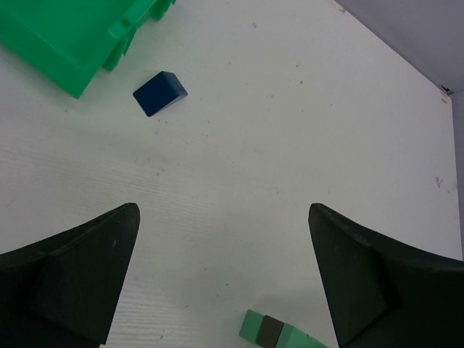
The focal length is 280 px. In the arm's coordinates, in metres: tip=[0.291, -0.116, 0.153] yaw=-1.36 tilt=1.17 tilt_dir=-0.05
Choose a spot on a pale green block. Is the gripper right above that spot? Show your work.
Pale green block: pixel (279, 335)
Spot straight below the gripper: (145, 235)
Gap right in the picture: about 0.123 m
Gap up in the picture: about -0.095 m
Picture right, in the arm's axes = (cos(yaw), sin(yaw)) = (cos(-1.36), sin(-1.36)) = (0.209, -0.978)
Picture up, in the arm's axes = (-sin(yaw), cos(yaw)) = (0.978, 0.209)
Move = gap right * picture right + gap up * picture up = 0.123 * (0.209, -0.978) + (-0.095) * (0.978, 0.209) = (-0.067, -0.140) m
Target = tip + move = (0.291, -0.116) + (-0.067, -0.140) = (0.224, -0.256) m
Distance to move = sqrt((-0.067)^2 + (-0.140)^2) = 0.155 m
Lined up (within 0.02 m)? 0.155 >= 0.02, so no
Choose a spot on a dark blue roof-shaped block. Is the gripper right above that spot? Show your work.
Dark blue roof-shaped block: pixel (159, 93)
Spot straight below the gripper: (145, 235)
Gap right in the picture: about -0.003 m
Gap up in the picture: about 0.142 m
Picture right, in the arm's axes = (cos(yaw), sin(yaw)) = (cos(-1.36), sin(-1.36)) = (0.209, -0.978)
Picture up, in the arm's axes = (-sin(yaw), cos(yaw)) = (0.978, 0.209)
Move = gap right * picture right + gap up * picture up = -0.003 * (0.209, -0.978) + 0.142 * (0.978, 0.209) = (0.138, 0.033) m
Target = tip + move = (0.291, -0.116) + (0.138, 0.033) = (0.429, -0.083) m
Distance to move = sqrt(0.138^2 + 0.033^2) = 0.142 m
Lined up (within 0.02 m)? 0.142 >= 0.02, so no
